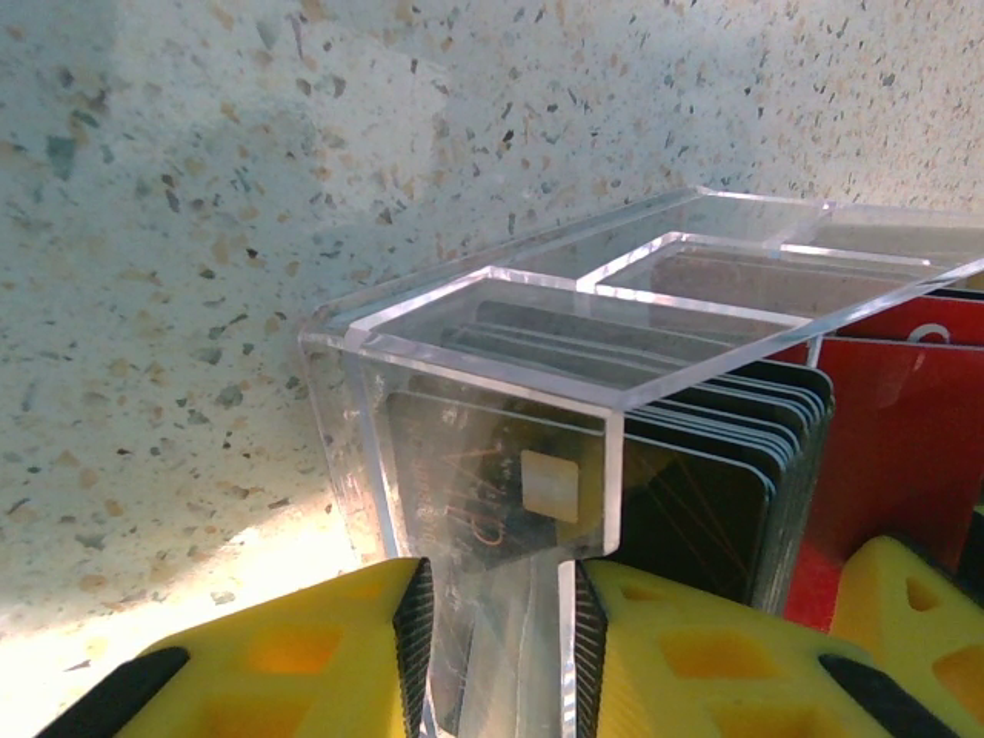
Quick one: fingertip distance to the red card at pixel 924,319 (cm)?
7.5
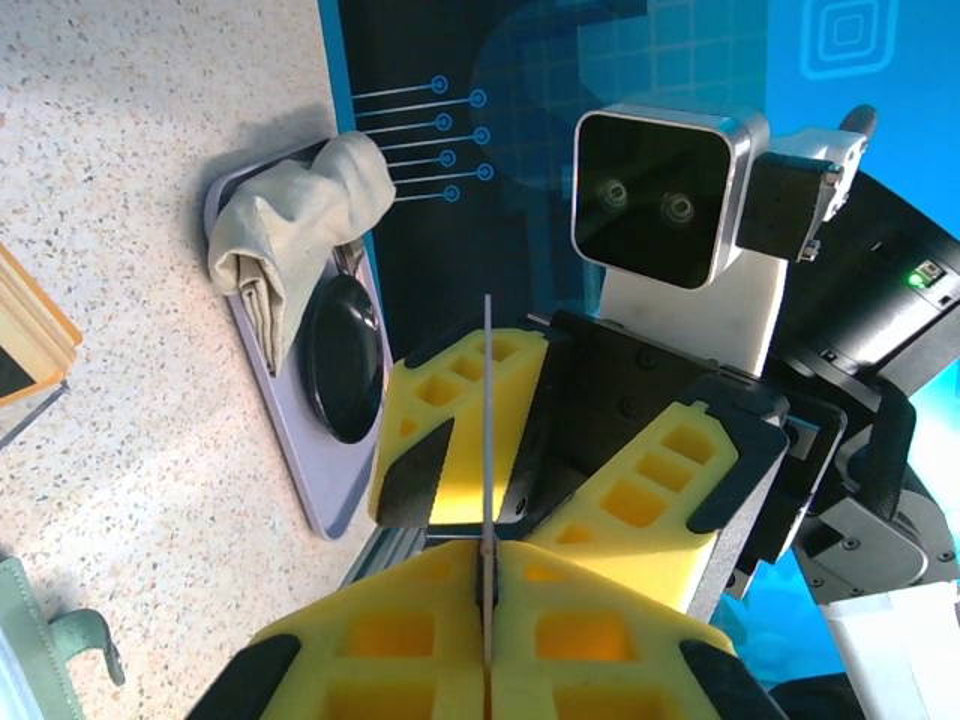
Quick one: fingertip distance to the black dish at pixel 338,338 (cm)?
44.2
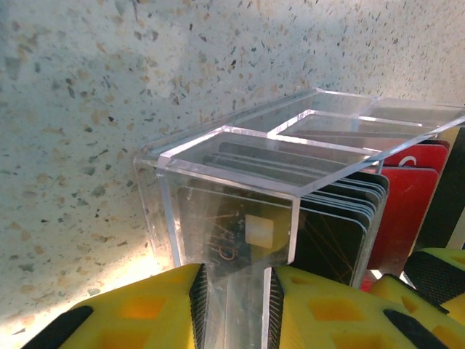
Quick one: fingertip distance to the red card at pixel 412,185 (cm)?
6.6
